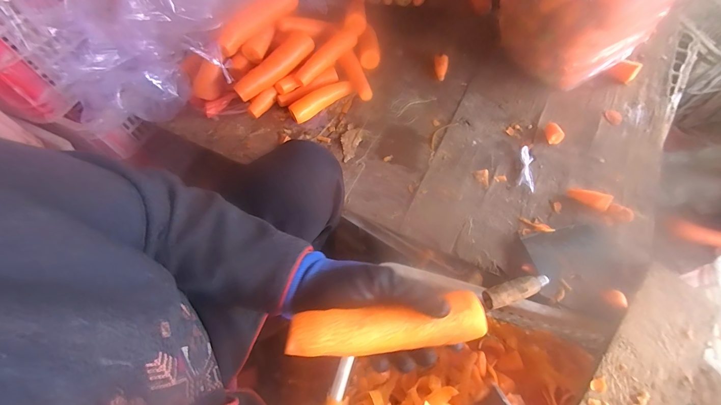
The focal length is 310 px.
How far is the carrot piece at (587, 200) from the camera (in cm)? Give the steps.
Endpoints: (566, 190), (610, 205)
Actual size ≈ 8.1 cm
Size in pixels = √((610 − 566)² + (205 − 190)²) = 46 px
Depth = focal length × actual size ÷ size in pixels = 310 × 8.1 ÷ 46 = 54.6 cm
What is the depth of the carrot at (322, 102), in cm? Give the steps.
Endpoints: (293, 117), (350, 83)
Actual size ≈ 14.3 cm
Size in pixels = √((350 − 293)² + (117 − 83)²) = 66 px
Depth = focal length × actual size ÷ size in pixels = 310 × 14.3 ÷ 66 = 67.2 cm
